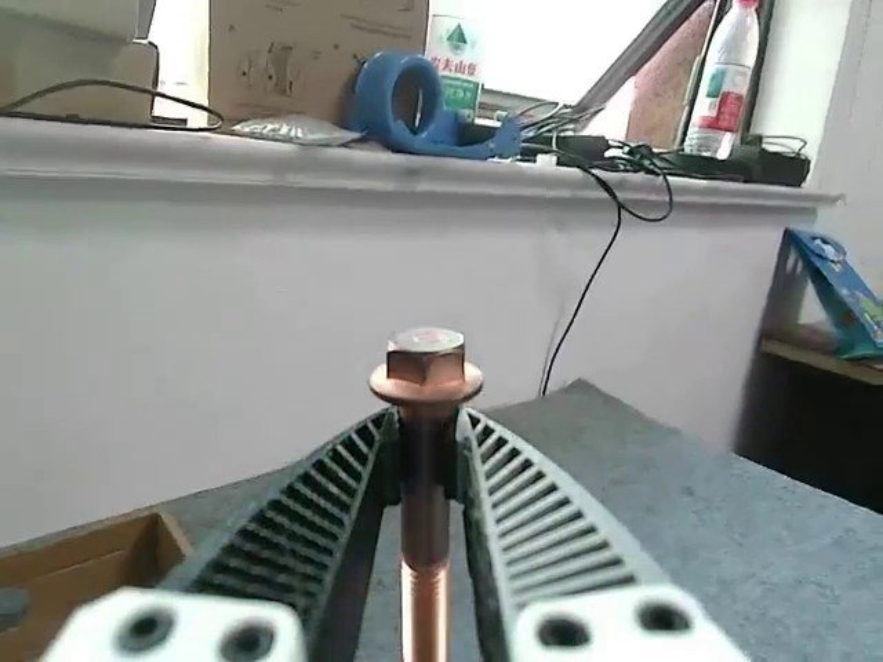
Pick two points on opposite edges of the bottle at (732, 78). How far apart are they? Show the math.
Physical size ≈ 6.0 cm
Edges: (704, 72), (749, 83)
Size in the image = sqrt((749 - 704)^2 + (83 - 72)^2) = 46 px
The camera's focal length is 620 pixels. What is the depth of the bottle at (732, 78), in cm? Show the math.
Depth = focal length * physical size / size in the image = 620 * 6.0 / 46 = 80.9 cm
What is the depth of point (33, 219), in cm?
35.4
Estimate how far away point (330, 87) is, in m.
0.484
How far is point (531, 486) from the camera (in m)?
0.090
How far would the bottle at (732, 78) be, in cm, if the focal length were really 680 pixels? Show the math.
Depth = focal length * physical size / size in the image = 680 * 6.0 / 46 = 88.7 cm
